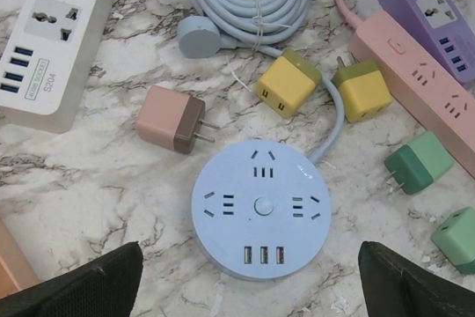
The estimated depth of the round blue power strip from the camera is 289 millimetres.
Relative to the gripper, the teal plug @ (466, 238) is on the right.
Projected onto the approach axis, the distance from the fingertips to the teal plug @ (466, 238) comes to 100 millimetres.
